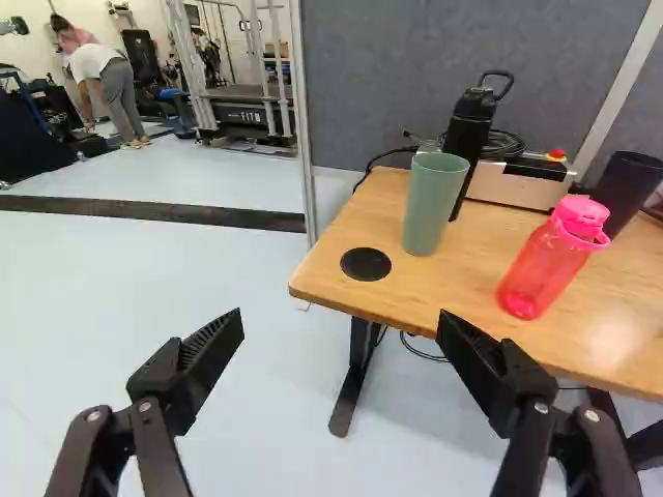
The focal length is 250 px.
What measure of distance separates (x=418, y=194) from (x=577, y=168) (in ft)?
2.059

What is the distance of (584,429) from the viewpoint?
91mm

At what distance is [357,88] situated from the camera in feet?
2.501

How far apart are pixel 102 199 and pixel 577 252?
3.073 m

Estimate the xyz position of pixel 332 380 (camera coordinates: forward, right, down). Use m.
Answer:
(0.951, -0.031, 0.471)

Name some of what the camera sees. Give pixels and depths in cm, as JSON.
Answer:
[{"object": "table", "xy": [447, 285], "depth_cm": 41.2}, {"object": "grey partition", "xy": [374, 84], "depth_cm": 74.1}]

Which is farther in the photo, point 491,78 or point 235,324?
point 491,78

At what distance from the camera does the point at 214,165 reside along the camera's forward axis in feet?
9.001

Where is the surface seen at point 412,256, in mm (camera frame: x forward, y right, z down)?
(470, 138, -4)

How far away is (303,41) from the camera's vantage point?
74.1 centimetres

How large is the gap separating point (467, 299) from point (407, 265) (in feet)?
0.369

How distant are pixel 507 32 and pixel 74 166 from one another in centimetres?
425.3

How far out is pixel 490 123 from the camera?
439 millimetres

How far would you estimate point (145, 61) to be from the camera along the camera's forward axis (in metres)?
4.316

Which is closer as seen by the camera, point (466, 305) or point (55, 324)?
point (466, 305)

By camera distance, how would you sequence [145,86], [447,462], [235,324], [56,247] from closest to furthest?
1. [235,324]
2. [447,462]
3. [56,247]
4. [145,86]

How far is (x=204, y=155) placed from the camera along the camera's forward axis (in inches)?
117.76

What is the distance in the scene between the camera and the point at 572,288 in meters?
0.403
